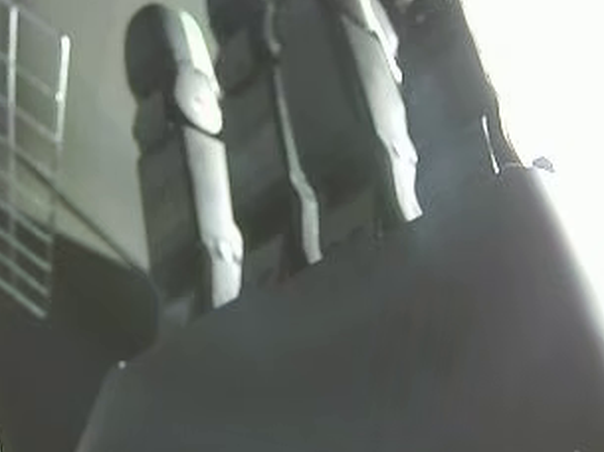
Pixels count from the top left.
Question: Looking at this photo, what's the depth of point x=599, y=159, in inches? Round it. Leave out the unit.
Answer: 17

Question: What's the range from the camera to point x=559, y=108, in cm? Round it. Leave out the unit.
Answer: 41

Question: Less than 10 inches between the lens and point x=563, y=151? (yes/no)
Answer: no

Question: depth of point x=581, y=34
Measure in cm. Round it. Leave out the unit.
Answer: 38

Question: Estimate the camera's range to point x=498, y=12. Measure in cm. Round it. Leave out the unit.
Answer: 38

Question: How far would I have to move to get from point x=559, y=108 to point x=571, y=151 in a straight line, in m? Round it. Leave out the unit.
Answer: 0.03

